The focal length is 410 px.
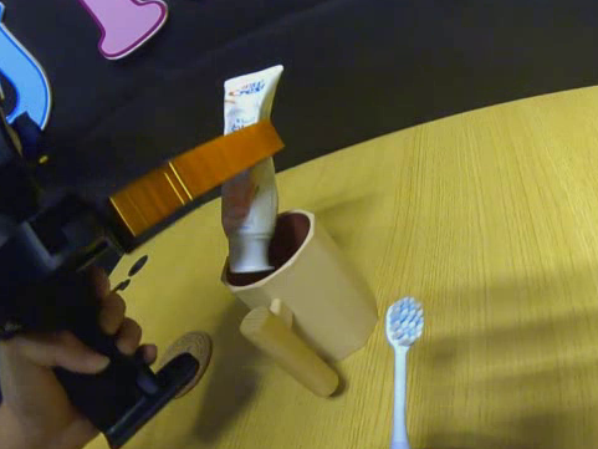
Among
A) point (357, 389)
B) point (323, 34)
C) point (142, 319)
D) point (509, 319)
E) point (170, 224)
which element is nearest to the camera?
point (509, 319)

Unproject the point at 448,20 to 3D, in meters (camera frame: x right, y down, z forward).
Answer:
(0.146, -0.270, 0.376)

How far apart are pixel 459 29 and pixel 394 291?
34.1cm

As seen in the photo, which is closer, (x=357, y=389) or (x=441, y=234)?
(x=357, y=389)

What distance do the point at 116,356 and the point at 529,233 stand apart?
310 millimetres

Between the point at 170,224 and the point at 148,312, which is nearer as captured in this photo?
the point at 148,312

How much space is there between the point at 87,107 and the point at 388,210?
482 millimetres

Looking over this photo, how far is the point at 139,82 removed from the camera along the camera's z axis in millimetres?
495

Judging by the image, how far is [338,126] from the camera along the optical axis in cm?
53.6

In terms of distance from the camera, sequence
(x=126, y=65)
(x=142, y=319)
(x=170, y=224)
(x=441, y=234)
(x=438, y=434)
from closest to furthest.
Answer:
(x=438, y=434) < (x=441, y=234) < (x=126, y=65) < (x=142, y=319) < (x=170, y=224)

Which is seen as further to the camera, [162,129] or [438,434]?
[162,129]

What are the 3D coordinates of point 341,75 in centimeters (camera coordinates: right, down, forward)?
(4.2, -21.1, 46.6)

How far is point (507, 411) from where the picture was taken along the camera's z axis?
176mm

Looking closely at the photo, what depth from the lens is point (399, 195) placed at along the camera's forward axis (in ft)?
1.355

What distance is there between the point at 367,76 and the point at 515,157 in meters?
0.212

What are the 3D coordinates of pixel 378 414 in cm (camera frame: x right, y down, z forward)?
(4.6, 13.6, 22.4)

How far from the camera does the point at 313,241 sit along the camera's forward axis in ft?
0.839

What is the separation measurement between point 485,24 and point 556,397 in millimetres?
428

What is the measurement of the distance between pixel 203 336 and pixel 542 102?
510 millimetres

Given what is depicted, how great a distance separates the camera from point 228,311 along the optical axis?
0.426 meters

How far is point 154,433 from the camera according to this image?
0.337m

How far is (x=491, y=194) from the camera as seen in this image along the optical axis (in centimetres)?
33.3

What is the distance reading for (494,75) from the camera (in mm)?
420
